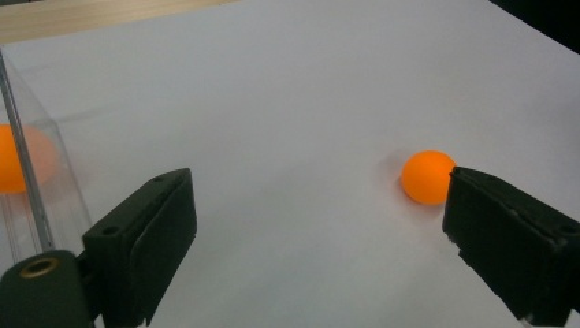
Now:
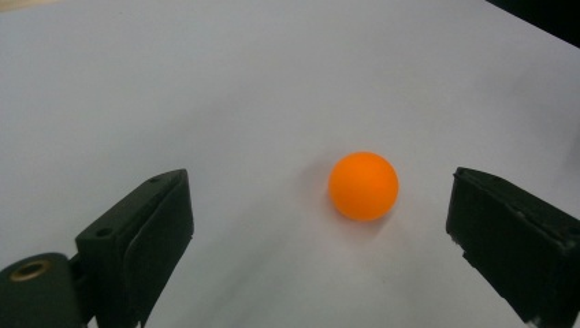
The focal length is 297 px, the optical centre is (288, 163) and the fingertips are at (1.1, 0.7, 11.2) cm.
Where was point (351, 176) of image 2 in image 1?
[420, 169]
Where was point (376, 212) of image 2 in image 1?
[440, 198]
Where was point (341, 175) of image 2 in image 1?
[412, 168]
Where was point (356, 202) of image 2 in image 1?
[425, 189]
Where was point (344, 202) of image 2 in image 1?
[413, 189]
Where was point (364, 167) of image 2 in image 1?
[431, 162]
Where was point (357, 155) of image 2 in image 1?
[426, 152]
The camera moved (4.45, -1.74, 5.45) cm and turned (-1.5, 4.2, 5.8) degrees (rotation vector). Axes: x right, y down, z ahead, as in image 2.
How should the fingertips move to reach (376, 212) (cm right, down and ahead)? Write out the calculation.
Match in image 1: (440, 198)
Lens distortion: small
Corrected for the turn = (440, 198) rotated by (1.5, -4.2, -5.8) degrees = (415, 175)
Disparity in x = 415 - 376 = 39 px
Pixels from centre = 415 - 288 = 127 px
Depth = (focal length * move right - pixels from centre * move ahead) / disparity = (297 * 4.45 - 127 * 5.45) / 39 = (1321.65 - 692.15) / 39 = 629.5 / 39 = 16.1 cm
Right of the camera = (x - centre x) * depth / focal length = (376 - 288) * 16.1 / 297 = 4.8 cm
Down from the camera = (y - centre y) * depth / focal length = (212 - 163) * 16.1 / 297 = 2.7 cm
From the fingertips = (right, down, depth) - fingertips = (4.8, 2.7, 16.1) - (1.1, 0.7, 11.2) = (3.7, 2.0, 4.9) cm
Between the fingers? no
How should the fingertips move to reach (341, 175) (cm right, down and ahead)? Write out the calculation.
Match in image 1: (412, 168)
Lens distortion: small
Corrected for the turn = (412, 168) rotated by (1.5, -4.2, -5.8) degrees = (387, 149)
Disparity in x = 387 - 341 = 46 px
Pixels from centre = 387 - 288 = 99 px
Depth = (focal length * move right - pixels from centre * move ahead) / disparity = (297 * 4.45 - 99 * 5.45) / 46 = (1321.65 - 539.55) / 46 = 782.1 / 46 = 17.0 cm
Right of the camera = (x - centre x) * depth / focal length = (341 - 288) * 17.0 / 297 = 3.0 cm
Down from the camera = (y - centre y) * depth / focal length = (175 - 163) * 17.0 / 297 = 0.7 cm
From the fingertips = (right, down, depth) - fingertips = (3.0, 0.7, 17.0) - (1.1, 0.7, 11.2) = (1.9, 0.0, 5.8) cm
Between the fingers? no
